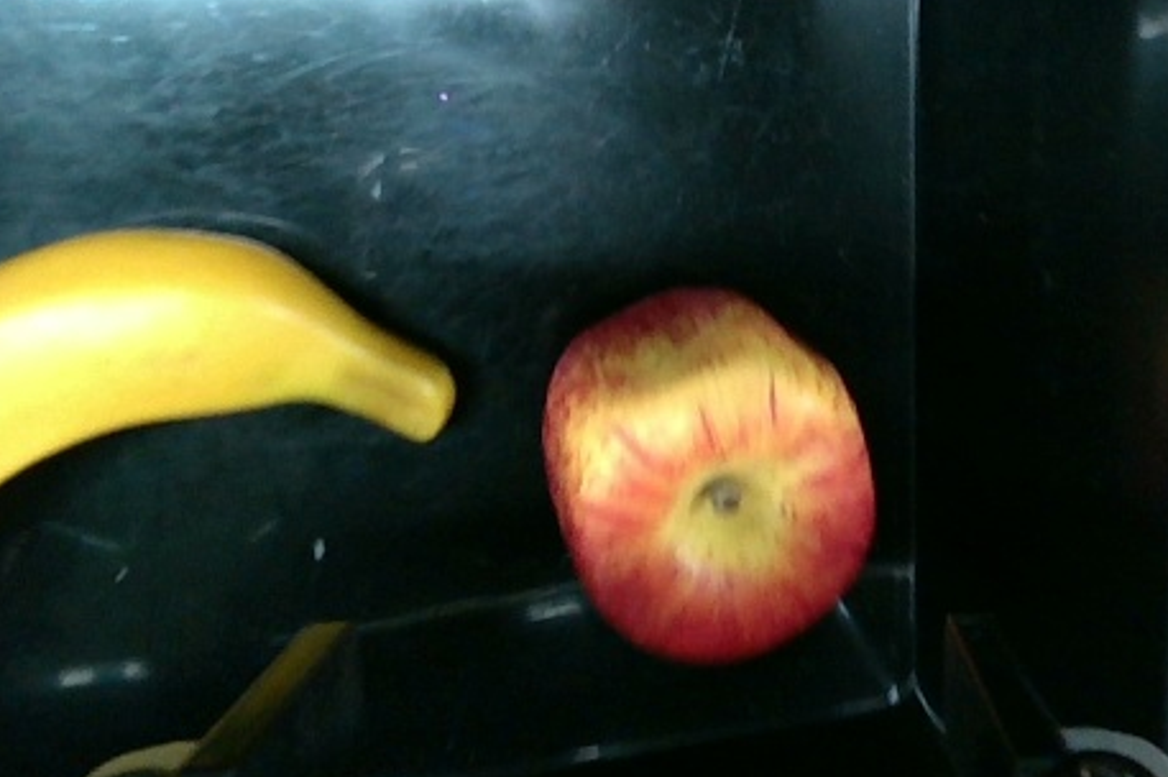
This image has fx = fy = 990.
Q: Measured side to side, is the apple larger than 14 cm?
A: No.
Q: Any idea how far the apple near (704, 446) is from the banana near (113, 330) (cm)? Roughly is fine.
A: ~11 cm.
